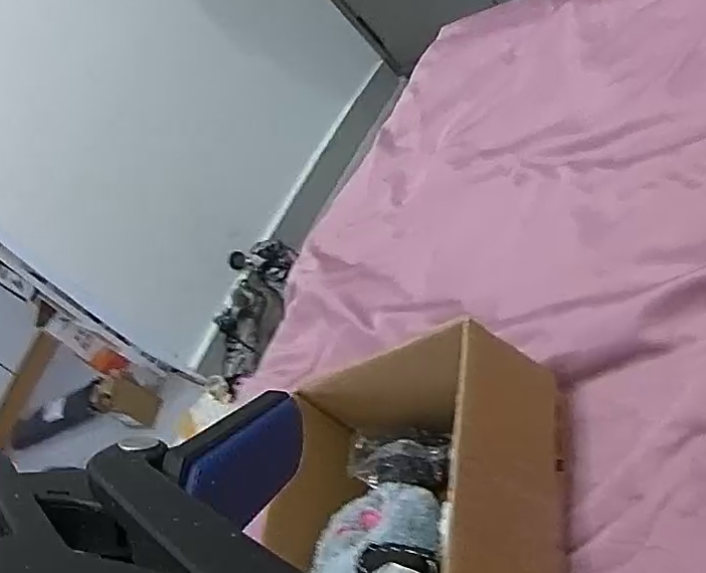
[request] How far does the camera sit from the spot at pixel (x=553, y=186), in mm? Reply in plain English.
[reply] The distance between the lens and the spot at pixel (x=553, y=186) is 541 mm.
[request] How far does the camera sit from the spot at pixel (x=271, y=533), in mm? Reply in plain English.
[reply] The distance between the lens and the spot at pixel (x=271, y=533) is 425 mm.
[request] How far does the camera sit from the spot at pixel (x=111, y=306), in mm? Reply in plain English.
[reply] The distance between the lens and the spot at pixel (x=111, y=306) is 1558 mm.
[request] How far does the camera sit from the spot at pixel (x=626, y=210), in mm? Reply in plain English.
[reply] The distance between the lens and the spot at pixel (x=626, y=210) is 472 mm.
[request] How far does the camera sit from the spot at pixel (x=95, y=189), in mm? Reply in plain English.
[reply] The distance between the lens and the spot at pixel (x=95, y=189) is 1502 mm.
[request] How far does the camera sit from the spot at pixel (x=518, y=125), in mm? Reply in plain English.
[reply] The distance between the lens and the spot at pixel (x=518, y=125) is 605 mm.
